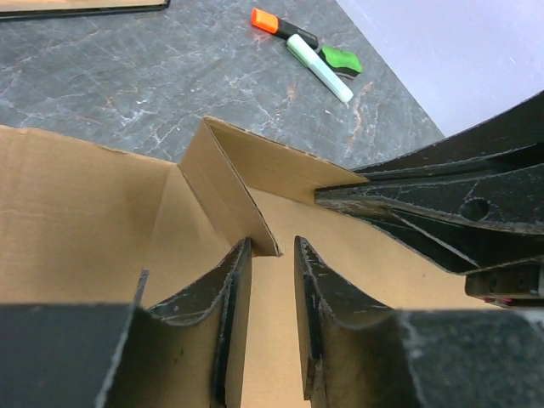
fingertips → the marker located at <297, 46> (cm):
38.3
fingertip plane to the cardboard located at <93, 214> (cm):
2.0
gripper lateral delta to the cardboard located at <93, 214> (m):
0.089 to the left
